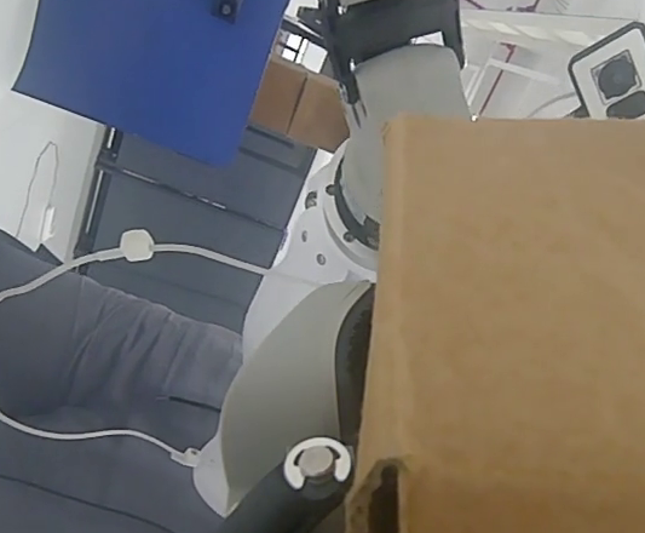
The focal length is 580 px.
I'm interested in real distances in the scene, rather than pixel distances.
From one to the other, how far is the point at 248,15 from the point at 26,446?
532 millimetres

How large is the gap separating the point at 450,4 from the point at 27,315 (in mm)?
709

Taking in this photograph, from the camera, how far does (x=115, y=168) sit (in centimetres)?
402.8

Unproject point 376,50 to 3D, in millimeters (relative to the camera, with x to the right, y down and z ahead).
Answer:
(20, -76, 215)

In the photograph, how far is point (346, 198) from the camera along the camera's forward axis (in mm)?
282

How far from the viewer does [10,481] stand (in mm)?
651

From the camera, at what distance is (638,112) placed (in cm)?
23.1

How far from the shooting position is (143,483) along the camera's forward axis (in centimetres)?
68.3

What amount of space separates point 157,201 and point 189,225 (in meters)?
0.262

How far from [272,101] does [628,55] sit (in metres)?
0.577

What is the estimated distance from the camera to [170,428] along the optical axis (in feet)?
2.543

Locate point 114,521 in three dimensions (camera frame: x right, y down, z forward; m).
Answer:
(-0.238, 0.288, 0.652)

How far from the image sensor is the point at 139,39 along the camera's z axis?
1.772 feet

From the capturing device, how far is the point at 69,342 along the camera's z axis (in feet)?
2.544

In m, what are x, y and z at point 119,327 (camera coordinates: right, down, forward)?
(-0.277, 0.084, 0.819)

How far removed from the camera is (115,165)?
4.033 meters
